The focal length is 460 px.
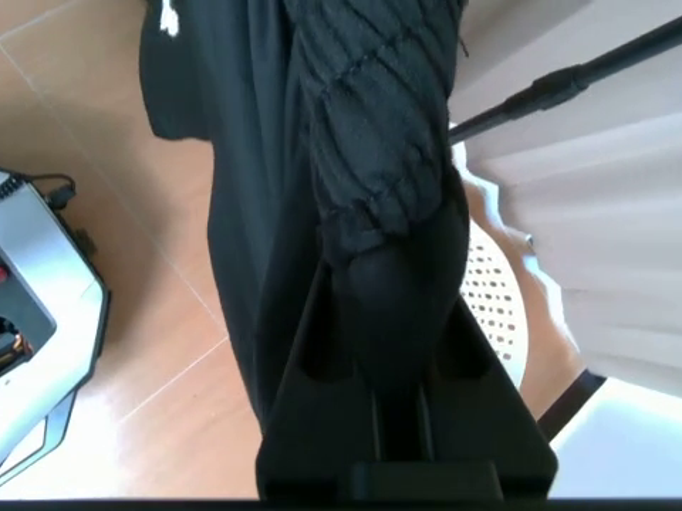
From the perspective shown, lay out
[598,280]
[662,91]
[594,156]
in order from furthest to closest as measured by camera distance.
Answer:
[598,280] → [594,156] → [662,91]

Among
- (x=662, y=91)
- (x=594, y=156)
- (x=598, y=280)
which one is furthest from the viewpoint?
(x=598, y=280)

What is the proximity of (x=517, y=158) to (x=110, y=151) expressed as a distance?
3.334ft

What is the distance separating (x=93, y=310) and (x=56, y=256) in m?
0.115

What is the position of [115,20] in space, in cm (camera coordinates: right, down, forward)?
(-54.0, -56.2, 107.7)

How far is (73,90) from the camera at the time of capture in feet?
3.428

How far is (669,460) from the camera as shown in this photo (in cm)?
112.6

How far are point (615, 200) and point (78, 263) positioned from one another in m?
1.135

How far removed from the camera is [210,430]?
3.773ft

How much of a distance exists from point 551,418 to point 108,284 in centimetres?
136.8

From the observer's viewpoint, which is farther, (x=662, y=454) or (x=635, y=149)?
(x=662, y=454)

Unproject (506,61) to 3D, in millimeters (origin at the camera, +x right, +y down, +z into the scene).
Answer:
(366, -431, 1013)

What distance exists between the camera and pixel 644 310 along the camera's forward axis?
46.43 inches

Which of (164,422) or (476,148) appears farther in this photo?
(476,148)

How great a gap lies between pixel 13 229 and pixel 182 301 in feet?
1.380

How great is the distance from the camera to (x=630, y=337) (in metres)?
1.290

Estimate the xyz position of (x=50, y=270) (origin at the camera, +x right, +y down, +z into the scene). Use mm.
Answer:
(-518, 27, 801)

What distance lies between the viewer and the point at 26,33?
101.2 cm

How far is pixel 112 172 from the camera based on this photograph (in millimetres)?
1074

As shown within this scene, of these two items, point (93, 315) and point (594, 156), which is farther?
point (594, 156)

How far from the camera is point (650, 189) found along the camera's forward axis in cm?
95.1

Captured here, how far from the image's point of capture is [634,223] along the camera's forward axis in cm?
103.8

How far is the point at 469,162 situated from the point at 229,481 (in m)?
1.118
